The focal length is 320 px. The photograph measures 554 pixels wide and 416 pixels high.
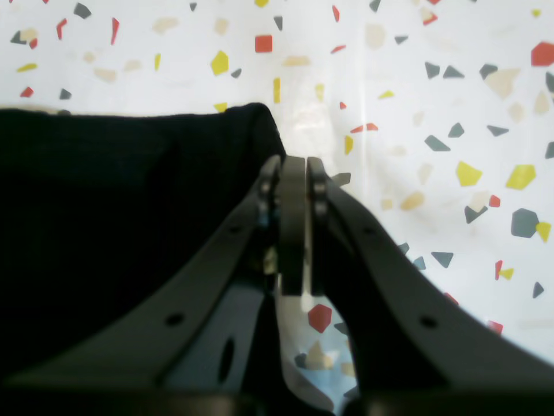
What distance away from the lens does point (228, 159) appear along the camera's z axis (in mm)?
153

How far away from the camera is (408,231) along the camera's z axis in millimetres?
156

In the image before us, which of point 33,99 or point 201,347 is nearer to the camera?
point 201,347

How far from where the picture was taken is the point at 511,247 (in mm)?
148

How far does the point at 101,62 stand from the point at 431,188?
7.50 inches

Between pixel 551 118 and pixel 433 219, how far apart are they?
0.07m

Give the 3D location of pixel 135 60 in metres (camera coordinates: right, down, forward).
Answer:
(-0.077, -0.080, 0.179)

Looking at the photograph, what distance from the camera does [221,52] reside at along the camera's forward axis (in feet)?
0.56

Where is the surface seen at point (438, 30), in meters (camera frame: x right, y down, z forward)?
(0.081, -0.088, 0.151)

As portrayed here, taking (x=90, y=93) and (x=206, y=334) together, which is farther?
(x=90, y=93)

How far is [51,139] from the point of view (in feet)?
0.53

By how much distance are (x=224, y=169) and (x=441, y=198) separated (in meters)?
0.11

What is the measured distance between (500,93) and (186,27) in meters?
0.17

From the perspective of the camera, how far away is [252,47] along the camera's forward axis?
16.8 centimetres

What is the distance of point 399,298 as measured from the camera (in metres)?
0.06

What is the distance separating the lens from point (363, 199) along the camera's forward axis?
0.16 meters

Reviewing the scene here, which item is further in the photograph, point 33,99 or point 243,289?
point 33,99
